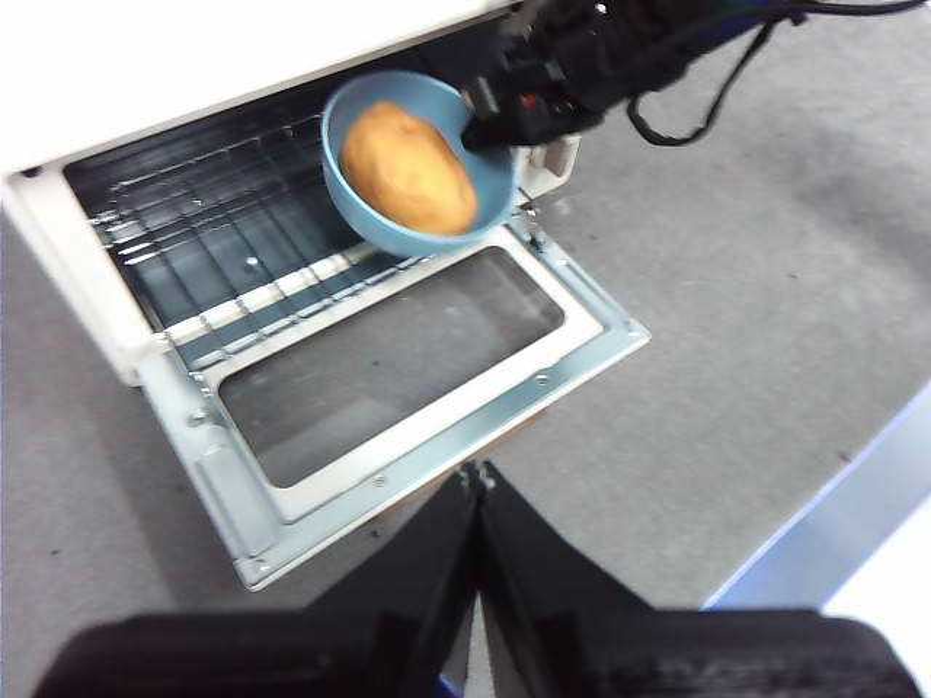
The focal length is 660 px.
the bowl at [341, 162] distance from fingertips (centimetres) = 33
required lateral move for the potato at [406, 167] = left
fingertip plane to the potato at [406, 167] (centimetres) = 31
